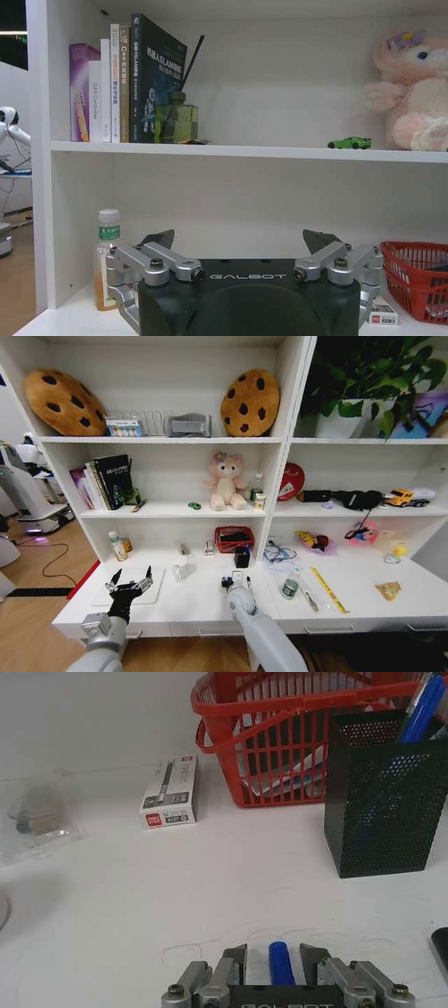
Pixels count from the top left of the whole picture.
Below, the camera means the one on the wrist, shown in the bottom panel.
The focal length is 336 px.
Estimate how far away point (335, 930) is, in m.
0.241
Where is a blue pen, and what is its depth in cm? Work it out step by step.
Position in the image: (281, 962)
Edge pixels: (269, 965), (291, 963)
Size in pixels = sqrt((291 - 269)**2 + (965 - 963)**2) = 22 px
Actual size ~ 1.4 cm
Distance from the camera = focal length * actual size / size in pixels = 336 * 1.4 / 22 = 21.4 cm
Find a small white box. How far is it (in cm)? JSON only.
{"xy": [170, 792], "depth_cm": 38.1}
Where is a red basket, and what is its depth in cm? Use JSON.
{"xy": [272, 749], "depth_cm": 32.0}
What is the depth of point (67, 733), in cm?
47.4
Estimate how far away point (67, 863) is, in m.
0.335
